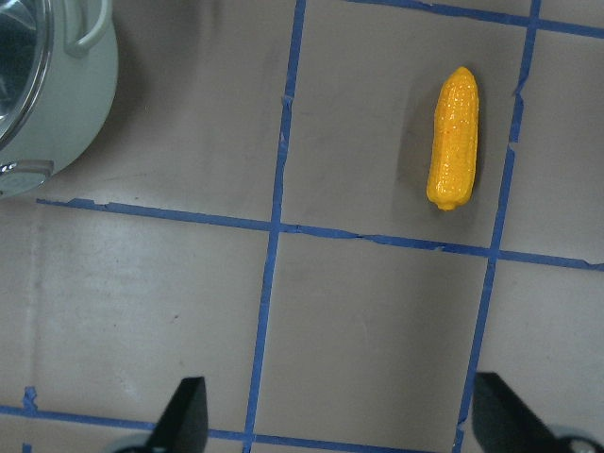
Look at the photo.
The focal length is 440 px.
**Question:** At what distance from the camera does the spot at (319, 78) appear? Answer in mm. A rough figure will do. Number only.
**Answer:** 443

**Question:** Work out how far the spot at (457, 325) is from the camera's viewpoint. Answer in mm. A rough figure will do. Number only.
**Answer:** 478

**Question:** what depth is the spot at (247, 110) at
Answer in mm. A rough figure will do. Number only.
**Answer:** 445

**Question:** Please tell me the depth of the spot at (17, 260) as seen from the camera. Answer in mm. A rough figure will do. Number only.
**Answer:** 460

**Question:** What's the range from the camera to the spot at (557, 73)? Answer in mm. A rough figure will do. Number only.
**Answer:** 446

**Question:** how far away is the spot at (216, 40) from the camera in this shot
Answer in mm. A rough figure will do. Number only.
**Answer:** 436

